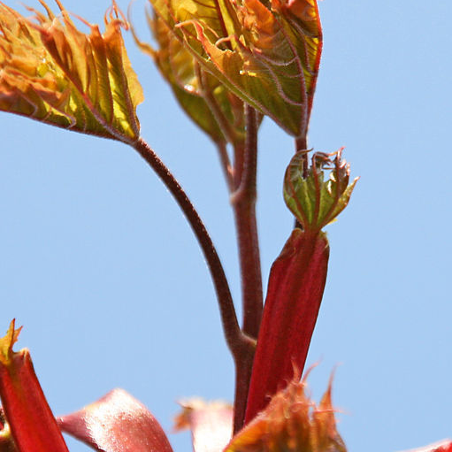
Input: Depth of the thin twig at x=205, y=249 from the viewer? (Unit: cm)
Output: 26.1 cm
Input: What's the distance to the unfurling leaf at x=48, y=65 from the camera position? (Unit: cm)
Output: 25.5 cm
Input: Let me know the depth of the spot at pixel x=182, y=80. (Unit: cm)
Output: 28.3 cm
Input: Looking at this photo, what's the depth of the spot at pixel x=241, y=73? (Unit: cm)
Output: 24.8 cm
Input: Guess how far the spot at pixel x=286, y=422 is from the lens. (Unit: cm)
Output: 21.3 cm
